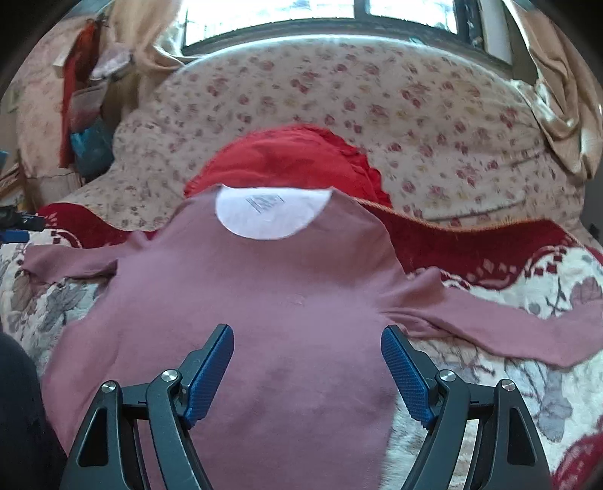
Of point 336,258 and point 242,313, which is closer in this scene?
point 242,313

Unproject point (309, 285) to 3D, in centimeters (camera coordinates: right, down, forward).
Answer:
(0.8, 2.3, 28.0)

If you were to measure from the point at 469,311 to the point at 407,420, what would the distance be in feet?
0.614

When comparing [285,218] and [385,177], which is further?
[385,177]

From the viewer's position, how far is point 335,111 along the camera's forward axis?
1.423 feet

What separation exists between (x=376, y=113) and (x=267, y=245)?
392 millimetres

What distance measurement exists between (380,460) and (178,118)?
0.838 metres

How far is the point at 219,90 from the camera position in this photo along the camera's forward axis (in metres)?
0.469

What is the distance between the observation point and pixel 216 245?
30.5 cm

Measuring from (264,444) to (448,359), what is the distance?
0.613 ft

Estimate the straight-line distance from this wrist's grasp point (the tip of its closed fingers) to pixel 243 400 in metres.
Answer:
0.089

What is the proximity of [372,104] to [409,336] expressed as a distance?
476mm

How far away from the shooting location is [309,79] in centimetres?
41.7

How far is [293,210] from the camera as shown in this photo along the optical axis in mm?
318

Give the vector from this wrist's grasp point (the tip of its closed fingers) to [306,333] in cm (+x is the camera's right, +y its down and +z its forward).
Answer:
(0.2, 2.8, 9.1)

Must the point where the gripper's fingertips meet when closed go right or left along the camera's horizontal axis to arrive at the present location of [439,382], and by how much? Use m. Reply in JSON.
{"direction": "right", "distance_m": 0.049}

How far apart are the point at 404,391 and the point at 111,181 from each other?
0.927m

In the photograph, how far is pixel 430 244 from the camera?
36.1cm

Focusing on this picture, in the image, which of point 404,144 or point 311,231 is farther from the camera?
point 404,144

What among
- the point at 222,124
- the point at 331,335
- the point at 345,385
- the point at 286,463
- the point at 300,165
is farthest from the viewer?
the point at 222,124

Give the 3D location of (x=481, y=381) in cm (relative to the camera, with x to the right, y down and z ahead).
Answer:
(17.8, 11.5, 16.1)

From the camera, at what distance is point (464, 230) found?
373 mm

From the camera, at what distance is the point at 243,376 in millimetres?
176

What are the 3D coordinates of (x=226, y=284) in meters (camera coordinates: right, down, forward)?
(-0.093, 0.020, 0.273)

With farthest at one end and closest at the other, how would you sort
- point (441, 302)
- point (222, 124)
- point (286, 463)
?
1. point (222, 124)
2. point (441, 302)
3. point (286, 463)

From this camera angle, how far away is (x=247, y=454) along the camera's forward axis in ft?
0.402

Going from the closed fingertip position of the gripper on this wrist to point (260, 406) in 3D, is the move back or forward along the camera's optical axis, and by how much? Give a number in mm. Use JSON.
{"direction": "forward", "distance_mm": 26}
